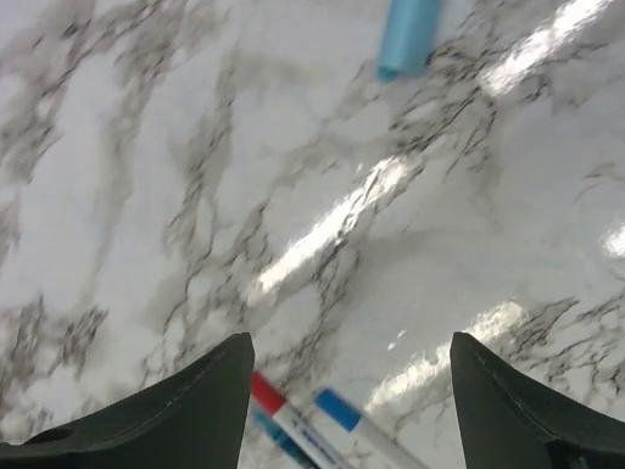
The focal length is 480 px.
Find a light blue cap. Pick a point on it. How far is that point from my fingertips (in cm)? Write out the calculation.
Where the fingertips would meet: at (351, 347), depth ≈ 14.9 cm
Light blue cap: at (411, 29), depth ≈ 21.5 cm
Forward = object depth - fingertip depth = 21.5 - 14.9 = 6.6 cm
Right of the fingertips ≈ 2.4 cm
Down from the fingertips ≈ -13.4 cm
Total distance = sqrt(forward^2 + right^2 + down^2) = sqrt(6.6^2 + 2.4^2 + (-13.4)^2) = 15.1 cm
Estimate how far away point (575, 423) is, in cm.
7.9
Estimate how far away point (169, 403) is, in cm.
9.2
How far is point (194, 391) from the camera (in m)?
0.099
